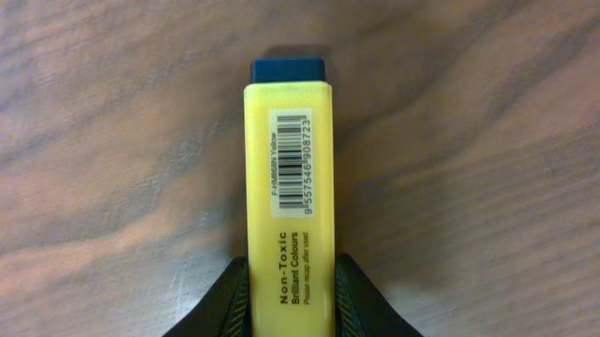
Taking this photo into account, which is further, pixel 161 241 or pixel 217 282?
pixel 161 241

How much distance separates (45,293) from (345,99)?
4.82 inches

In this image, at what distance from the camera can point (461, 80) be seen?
0.305ft

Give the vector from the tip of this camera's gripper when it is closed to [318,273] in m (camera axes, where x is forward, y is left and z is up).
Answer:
(-0.018, -0.006, 0.008)

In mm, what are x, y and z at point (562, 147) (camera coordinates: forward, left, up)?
(91, -80, 6)

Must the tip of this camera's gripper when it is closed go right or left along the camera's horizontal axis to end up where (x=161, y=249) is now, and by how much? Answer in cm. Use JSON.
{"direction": "left", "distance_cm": 4.5}

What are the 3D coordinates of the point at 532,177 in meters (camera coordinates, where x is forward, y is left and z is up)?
(0.092, -0.072, -0.003)

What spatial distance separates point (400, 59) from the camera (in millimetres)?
94

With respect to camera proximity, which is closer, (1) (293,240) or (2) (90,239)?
(1) (293,240)

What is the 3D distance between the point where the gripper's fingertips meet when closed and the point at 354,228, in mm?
24

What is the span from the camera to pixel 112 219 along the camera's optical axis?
0.10m

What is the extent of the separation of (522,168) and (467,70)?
0.04 meters

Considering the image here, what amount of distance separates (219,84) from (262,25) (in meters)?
0.02

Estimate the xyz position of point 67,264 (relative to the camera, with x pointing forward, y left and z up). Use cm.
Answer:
(10.4, 8.0, -3.4)

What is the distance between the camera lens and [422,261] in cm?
9.5

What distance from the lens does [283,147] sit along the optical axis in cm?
7.8

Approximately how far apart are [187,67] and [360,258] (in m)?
0.08

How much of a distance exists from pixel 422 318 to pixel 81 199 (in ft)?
0.39

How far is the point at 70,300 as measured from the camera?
104 millimetres

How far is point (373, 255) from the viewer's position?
96 mm

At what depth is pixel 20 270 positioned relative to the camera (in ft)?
0.35

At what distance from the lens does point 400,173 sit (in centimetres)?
9.5

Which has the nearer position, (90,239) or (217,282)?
(217,282)

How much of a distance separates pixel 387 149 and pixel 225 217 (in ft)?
0.18
